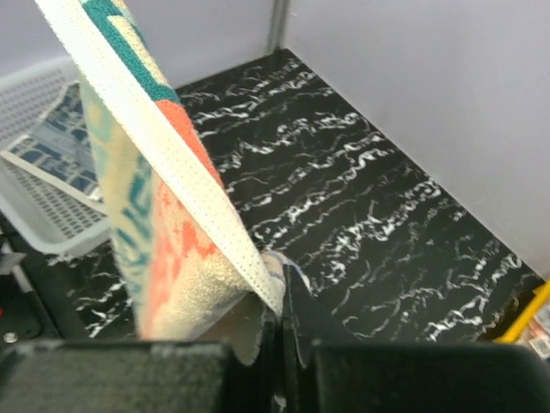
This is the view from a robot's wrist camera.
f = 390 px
For the spot at (242, 82) versus the spot at (492, 138), the deeper object is the spot at (242, 82).
The spot at (303, 332) appears at a camera distance of 8.2cm.
The spot at (110, 61) appears at a camera distance of 13.2cm.
In the real scene, the spot at (110, 61) and the spot at (104, 264) are separated by 55.9cm, point to point.
